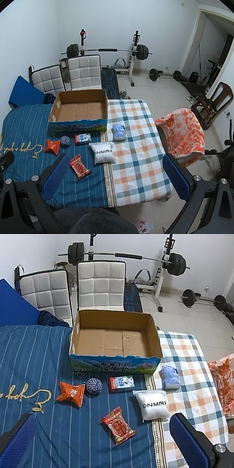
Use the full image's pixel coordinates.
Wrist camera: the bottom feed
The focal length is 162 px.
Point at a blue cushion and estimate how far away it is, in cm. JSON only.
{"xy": [6, 307], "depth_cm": 75.6}
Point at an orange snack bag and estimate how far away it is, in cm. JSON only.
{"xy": [71, 394], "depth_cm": 45.9}
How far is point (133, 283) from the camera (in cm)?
214.6
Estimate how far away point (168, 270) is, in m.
1.807
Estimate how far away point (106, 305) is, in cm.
137.7
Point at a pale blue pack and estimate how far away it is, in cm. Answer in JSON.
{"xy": [170, 377], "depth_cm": 51.6}
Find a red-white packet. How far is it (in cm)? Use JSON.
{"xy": [122, 383], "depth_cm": 50.6}
